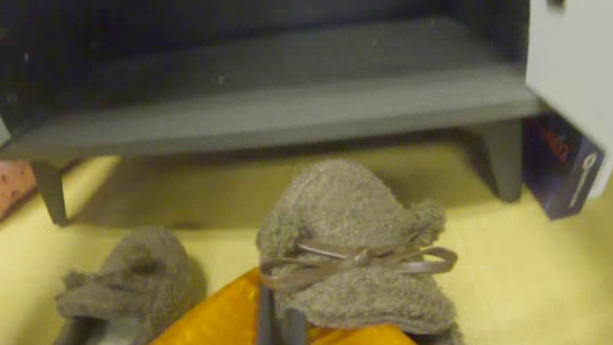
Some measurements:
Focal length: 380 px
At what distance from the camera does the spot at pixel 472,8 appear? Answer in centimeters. about 32.8 cm
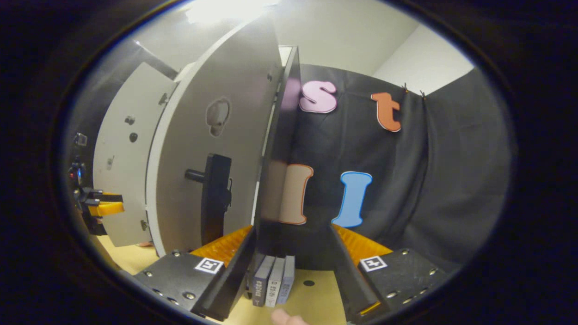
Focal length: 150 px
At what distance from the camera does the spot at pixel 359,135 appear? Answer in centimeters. about 65.7 cm
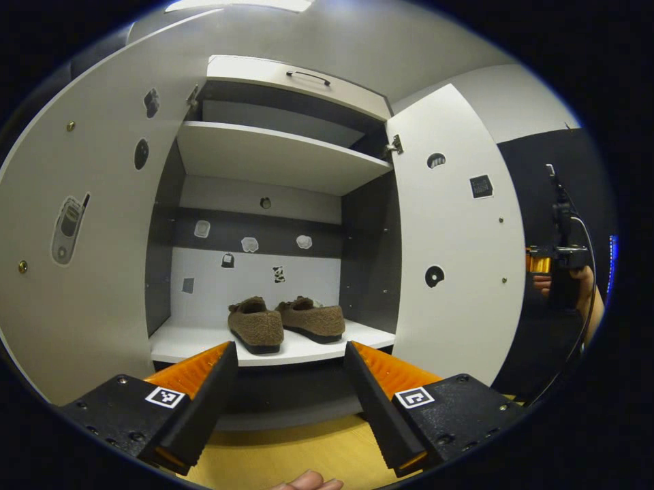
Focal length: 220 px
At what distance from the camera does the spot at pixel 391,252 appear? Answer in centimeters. about 47.7 cm
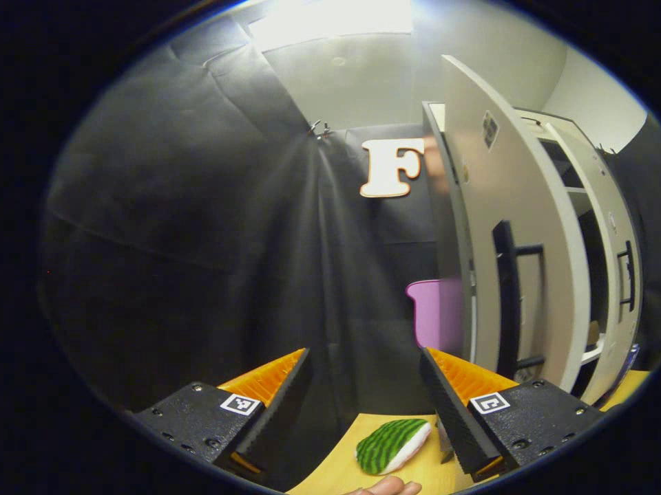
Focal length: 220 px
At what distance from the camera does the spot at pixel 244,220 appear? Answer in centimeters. about 45.9 cm
